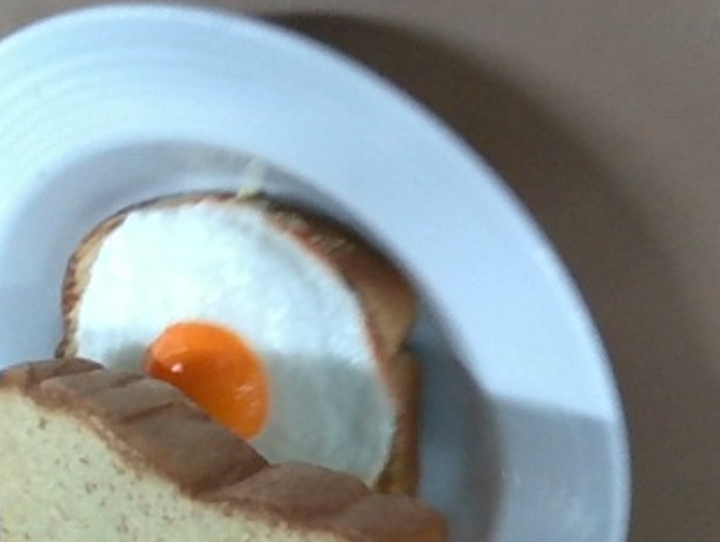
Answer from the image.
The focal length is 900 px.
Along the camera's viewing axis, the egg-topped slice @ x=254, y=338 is 21.6 centimeters out.
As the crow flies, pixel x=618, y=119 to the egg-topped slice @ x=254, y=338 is 9.7 centimeters.
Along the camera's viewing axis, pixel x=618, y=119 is 19.9 centimeters out.
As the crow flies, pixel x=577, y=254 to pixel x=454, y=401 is 4.6 centimeters.
